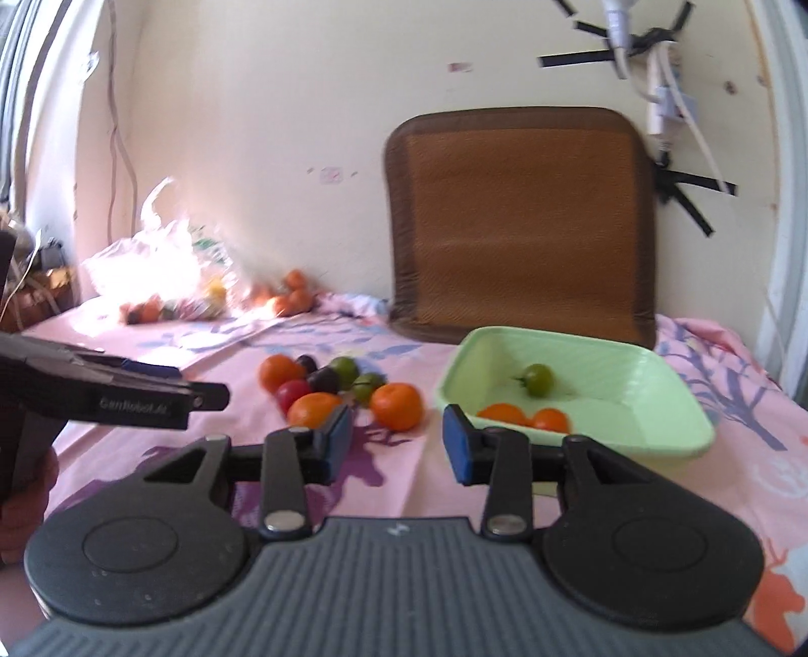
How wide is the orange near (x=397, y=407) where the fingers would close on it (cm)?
3.6 centimeters
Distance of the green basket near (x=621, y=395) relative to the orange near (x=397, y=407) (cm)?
19.3 centimeters
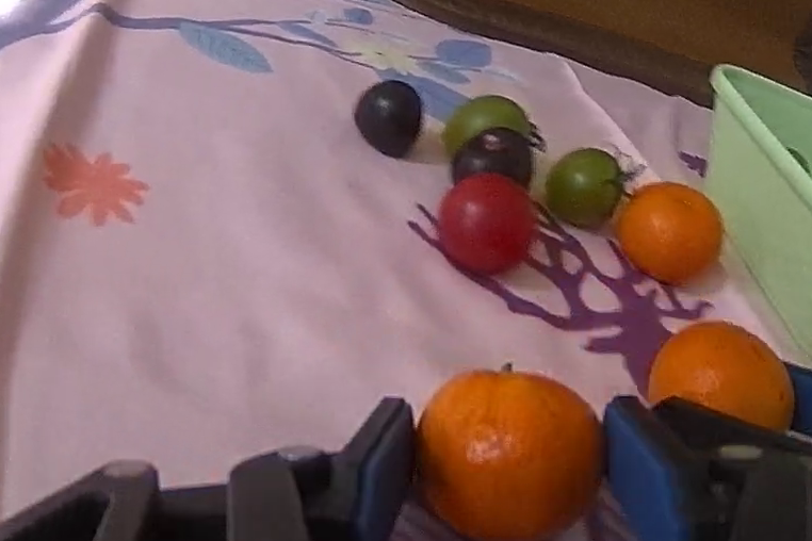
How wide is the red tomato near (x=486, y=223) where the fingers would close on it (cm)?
2.7 centimeters
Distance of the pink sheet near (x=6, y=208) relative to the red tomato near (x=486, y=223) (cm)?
12.8 centimeters
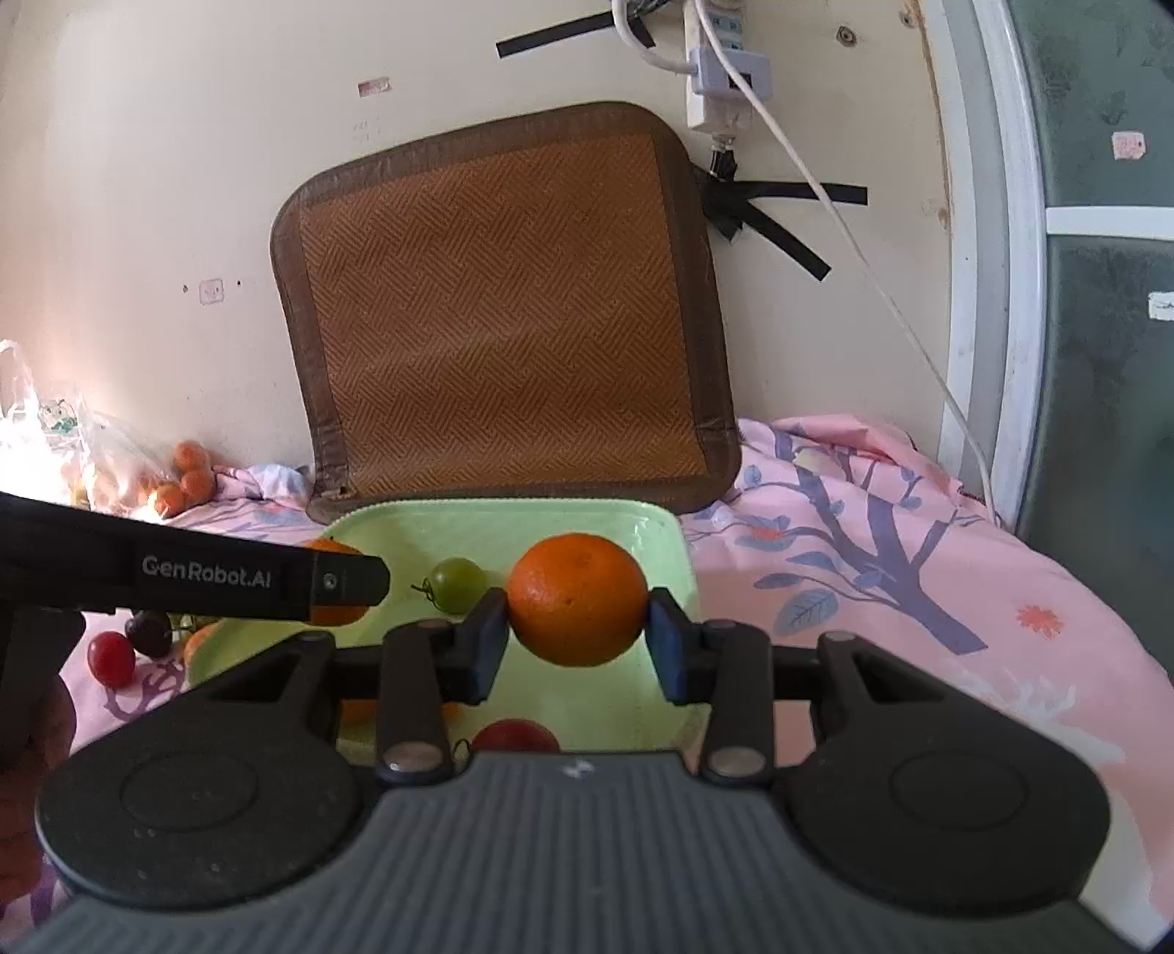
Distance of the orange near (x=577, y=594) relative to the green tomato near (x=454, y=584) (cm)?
14.3 centimeters
